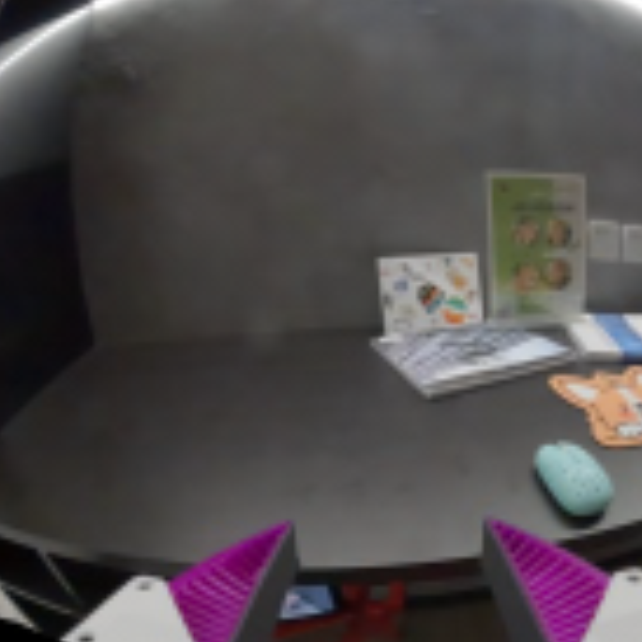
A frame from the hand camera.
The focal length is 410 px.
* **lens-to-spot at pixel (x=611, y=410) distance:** 44.5 centimeters.
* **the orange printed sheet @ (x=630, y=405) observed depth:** 44.6 centimeters.
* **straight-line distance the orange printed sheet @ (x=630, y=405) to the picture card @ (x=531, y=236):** 38.7 centimeters.
